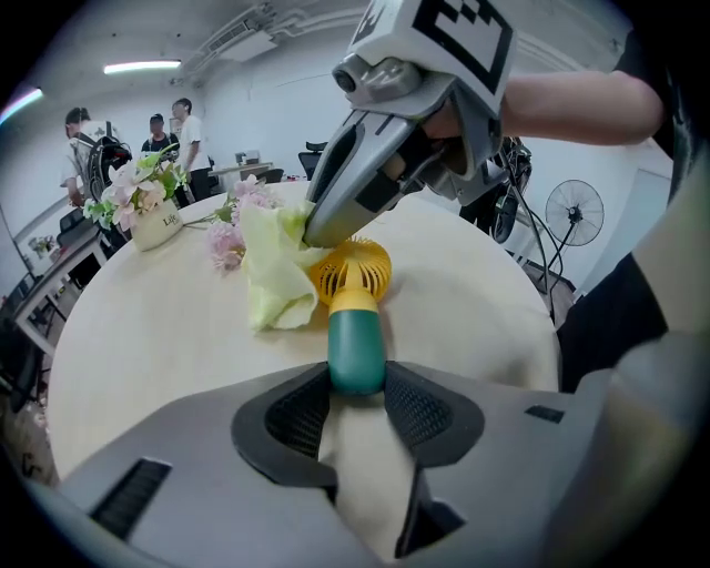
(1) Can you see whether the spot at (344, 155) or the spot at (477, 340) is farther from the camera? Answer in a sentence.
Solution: That would be the spot at (477, 340).
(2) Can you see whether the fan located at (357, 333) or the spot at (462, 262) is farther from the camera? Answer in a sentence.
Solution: That would be the spot at (462, 262).
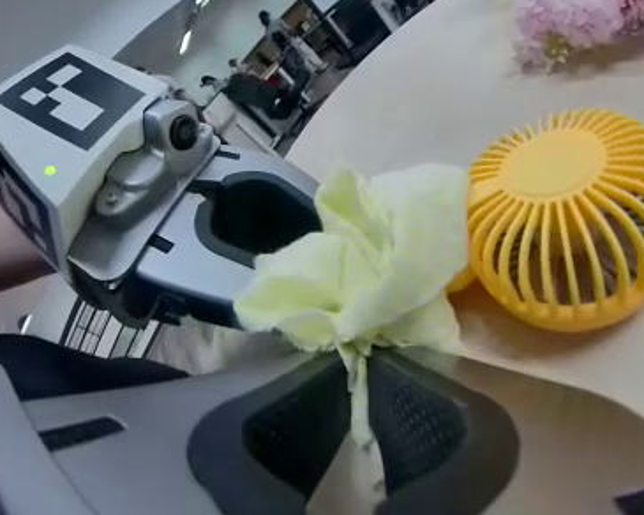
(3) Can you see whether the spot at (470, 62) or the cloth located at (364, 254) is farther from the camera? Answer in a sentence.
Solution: That would be the spot at (470, 62).
